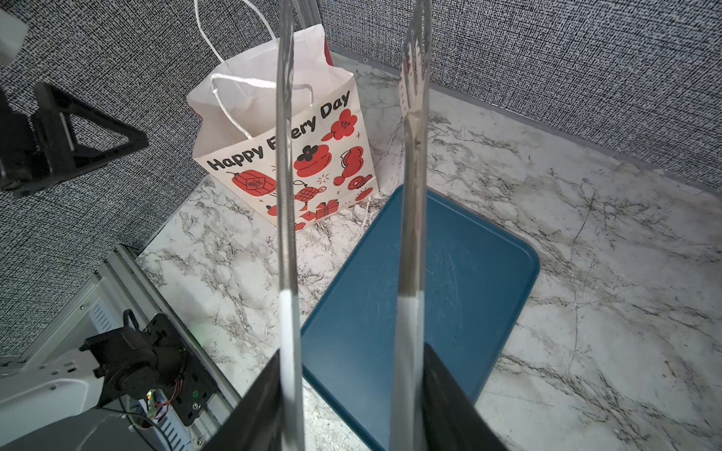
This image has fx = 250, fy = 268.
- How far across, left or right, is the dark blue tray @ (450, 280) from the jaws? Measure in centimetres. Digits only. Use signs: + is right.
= +16.5
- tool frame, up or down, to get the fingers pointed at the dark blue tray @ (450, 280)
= down
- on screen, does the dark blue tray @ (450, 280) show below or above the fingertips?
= above
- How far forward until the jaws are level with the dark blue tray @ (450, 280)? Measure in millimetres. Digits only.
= 281
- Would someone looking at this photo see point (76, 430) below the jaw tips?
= yes
